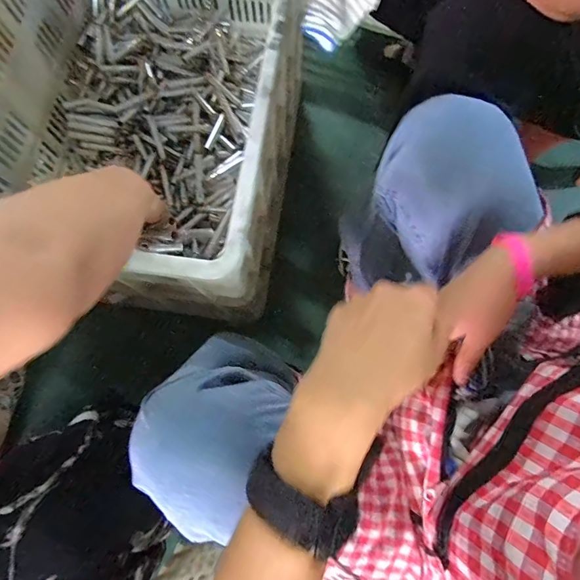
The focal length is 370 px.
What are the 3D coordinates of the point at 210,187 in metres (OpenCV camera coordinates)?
(-0.150, -0.193, 0.694)

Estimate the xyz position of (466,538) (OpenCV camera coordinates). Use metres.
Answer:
(0.112, 0.159, 0.236)

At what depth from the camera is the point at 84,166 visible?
0.706 metres

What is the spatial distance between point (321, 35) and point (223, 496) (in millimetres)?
542

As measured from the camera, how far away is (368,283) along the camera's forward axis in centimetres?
61.9

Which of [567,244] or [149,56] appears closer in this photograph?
[567,244]

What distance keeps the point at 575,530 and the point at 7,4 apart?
88.8 cm

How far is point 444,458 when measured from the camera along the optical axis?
0.354 meters

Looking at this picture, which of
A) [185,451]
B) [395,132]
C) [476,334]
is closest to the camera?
[185,451]

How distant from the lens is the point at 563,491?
0.631 ft

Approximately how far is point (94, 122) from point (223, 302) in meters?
0.445

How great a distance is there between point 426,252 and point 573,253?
0.501 ft

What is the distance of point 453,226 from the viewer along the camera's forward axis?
1.377 ft

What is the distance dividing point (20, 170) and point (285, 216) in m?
0.505

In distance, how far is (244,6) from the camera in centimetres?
76.8

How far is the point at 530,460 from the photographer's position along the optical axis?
0.251 metres

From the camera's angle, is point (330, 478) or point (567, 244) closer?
point (330, 478)

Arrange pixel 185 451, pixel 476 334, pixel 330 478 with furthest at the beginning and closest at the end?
pixel 476 334 > pixel 185 451 > pixel 330 478

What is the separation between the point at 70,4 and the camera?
0.701m

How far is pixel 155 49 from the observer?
773 mm

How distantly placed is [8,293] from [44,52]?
65.2cm

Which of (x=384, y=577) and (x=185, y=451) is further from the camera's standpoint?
(x=384, y=577)

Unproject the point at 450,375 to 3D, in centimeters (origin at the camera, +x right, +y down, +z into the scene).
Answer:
(16.3, 8.7, 37.5)
